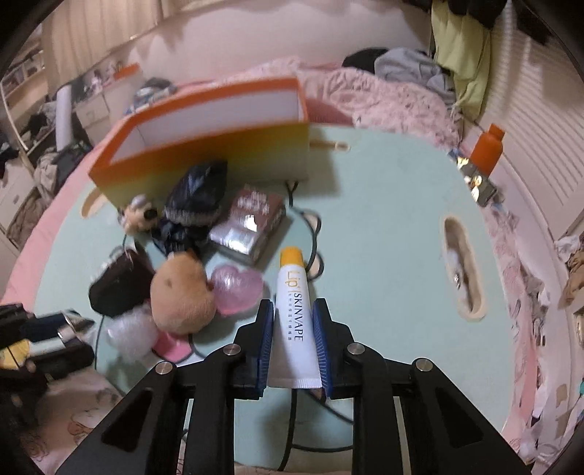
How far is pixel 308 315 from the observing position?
11.9 centimetres

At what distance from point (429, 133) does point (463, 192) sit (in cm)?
41.5

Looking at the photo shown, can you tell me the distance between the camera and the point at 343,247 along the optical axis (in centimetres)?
17.4

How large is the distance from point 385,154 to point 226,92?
8.25 inches

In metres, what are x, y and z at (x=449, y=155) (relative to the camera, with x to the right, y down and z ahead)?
(0.395, -0.232, 0.424)

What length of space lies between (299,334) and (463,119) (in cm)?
96.4

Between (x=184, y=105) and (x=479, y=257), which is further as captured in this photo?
(x=184, y=105)

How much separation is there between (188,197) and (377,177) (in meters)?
0.180

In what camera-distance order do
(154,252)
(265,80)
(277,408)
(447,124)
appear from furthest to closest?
(447,124), (265,80), (154,252), (277,408)

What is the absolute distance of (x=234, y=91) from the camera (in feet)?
0.731

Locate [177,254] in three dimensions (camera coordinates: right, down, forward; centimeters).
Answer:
(-8.0, 0.5, 14.4)

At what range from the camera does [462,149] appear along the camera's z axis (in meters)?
0.572

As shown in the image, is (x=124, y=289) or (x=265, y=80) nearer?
(x=124, y=289)

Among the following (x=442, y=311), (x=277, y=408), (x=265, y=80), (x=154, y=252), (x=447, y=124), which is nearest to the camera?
(x=277, y=408)

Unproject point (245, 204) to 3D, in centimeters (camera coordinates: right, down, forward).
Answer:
(-3.7, -3.4, 17.4)

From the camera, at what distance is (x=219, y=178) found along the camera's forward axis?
16.3 cm

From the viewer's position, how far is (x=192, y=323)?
0.125 metres

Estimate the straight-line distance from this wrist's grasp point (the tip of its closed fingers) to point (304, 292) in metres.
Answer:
0.013

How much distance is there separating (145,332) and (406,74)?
45.68 inches

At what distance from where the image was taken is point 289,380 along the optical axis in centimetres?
8.7

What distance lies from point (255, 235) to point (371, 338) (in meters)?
0.110

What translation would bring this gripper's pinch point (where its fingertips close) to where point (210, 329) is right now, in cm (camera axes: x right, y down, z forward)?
(-6.0, 2.2, 1.7)

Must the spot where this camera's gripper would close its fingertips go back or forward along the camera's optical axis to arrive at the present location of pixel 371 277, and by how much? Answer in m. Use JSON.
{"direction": "forward", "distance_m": 0.031}

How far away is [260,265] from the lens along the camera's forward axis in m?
0.170

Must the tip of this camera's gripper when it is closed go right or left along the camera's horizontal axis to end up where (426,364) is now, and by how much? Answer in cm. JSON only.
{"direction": "right", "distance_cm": 4.7}

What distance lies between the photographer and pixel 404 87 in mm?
635

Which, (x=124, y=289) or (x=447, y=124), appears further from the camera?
(x=447, y=124)
